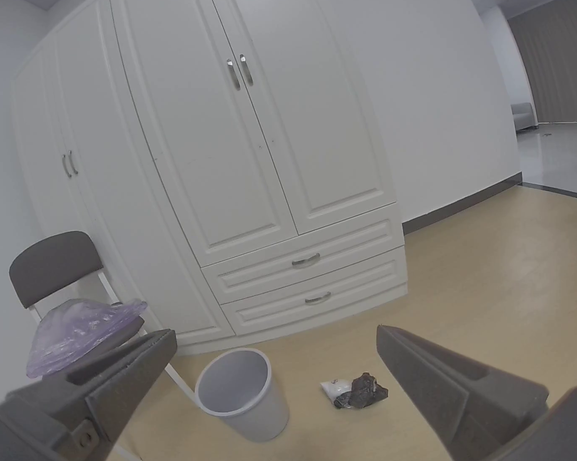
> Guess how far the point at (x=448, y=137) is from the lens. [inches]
about 49.3 inches
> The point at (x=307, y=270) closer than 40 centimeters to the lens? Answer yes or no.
no
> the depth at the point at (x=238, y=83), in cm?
about 61.7 centimeters
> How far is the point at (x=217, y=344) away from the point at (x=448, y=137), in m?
about 1.886 meters
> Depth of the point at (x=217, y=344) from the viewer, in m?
about 0.933 meters
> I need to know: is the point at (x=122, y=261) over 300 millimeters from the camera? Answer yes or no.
yes
